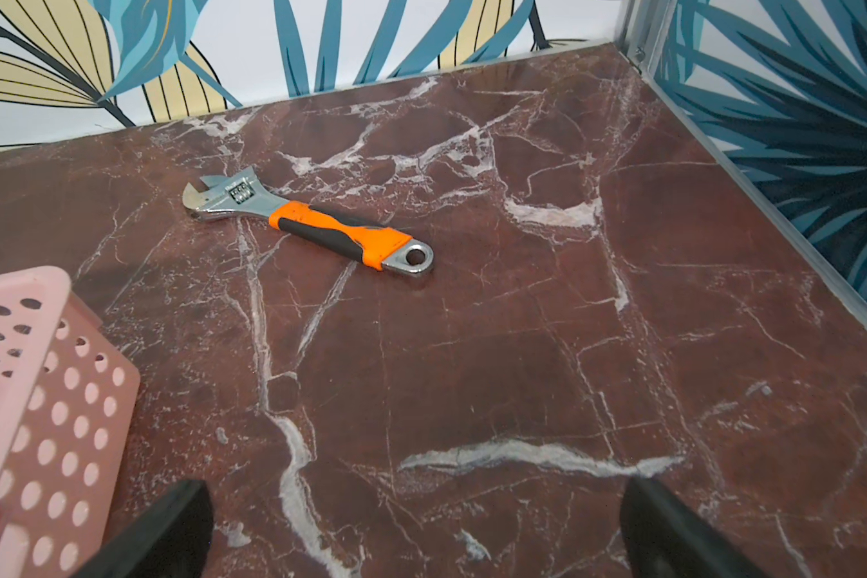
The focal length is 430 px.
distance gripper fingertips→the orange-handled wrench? 7.6 inches
